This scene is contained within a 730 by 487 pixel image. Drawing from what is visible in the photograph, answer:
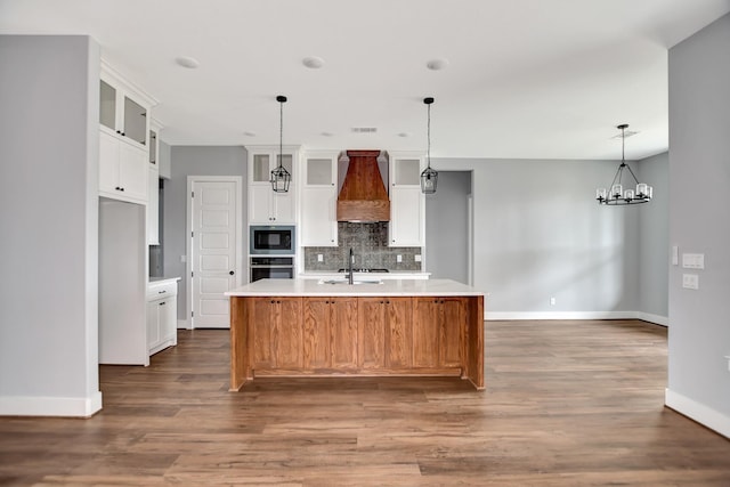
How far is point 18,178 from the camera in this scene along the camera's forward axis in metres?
2.85

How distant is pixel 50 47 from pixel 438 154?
4.91 meters

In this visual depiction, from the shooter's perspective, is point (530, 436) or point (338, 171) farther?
point (338, 171)

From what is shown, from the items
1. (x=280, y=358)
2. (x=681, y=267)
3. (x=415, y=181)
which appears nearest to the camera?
(x=681, y=267)

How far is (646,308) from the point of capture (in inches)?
261

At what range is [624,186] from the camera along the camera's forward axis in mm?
6762

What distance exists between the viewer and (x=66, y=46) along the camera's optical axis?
2.88 metres

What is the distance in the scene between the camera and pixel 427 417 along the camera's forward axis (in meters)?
2.85

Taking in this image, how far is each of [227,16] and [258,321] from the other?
2436 mm

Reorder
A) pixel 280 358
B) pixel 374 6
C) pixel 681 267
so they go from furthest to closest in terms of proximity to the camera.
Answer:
1. pixel 280 358
2. pixel 681 267
3. pixel 374 6

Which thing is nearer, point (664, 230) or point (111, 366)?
point (111, 366)

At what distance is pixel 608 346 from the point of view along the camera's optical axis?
493cm

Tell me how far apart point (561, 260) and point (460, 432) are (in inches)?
195

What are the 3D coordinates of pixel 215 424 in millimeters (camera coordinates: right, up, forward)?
(-1036, -1252, 2736)

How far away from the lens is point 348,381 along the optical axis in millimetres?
3604

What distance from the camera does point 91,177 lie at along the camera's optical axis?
2920 millimetres

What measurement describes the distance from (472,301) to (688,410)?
1681 millimetres

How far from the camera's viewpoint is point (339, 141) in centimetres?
566

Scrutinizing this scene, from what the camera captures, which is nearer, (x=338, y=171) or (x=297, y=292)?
(x=297, y=292)

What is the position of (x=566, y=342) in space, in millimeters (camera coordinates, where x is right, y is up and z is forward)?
(2603, -1283, 5125)

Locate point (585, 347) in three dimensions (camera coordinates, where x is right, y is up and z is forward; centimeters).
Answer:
(272, -128, 489)

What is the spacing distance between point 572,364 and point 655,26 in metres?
3.13

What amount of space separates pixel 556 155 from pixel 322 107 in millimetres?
4170
